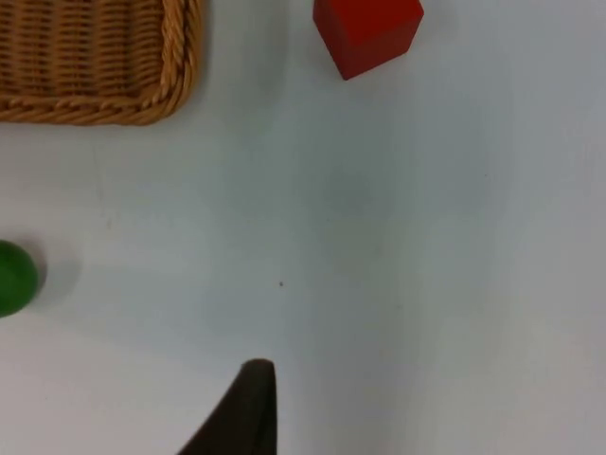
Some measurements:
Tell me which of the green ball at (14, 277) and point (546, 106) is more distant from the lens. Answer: point (546, 106)
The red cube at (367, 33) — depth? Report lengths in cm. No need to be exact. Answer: roughly 33 centimeters
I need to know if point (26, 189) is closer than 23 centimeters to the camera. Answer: no
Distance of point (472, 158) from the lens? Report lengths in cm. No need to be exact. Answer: roughly 37 centimeters
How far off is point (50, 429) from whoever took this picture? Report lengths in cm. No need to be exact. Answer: roughly 33 centimeters
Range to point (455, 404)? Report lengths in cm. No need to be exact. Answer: roughly 34 centimeters
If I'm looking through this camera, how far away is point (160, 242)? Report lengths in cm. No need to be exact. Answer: roughly 35 centimeters
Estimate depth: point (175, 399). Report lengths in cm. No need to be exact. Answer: roughly 34 centimeters
